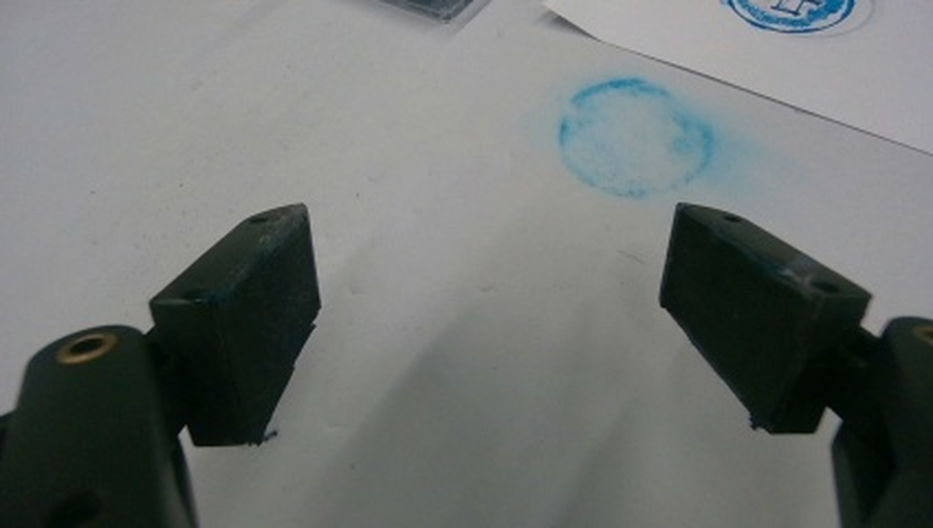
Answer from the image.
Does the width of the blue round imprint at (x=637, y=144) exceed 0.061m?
nope
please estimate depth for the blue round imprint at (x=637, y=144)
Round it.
Depth: 15cm.
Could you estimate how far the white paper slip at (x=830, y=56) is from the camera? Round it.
Somewhere near 15cm.
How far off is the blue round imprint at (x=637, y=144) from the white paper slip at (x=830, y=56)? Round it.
My estimate is 7cm.
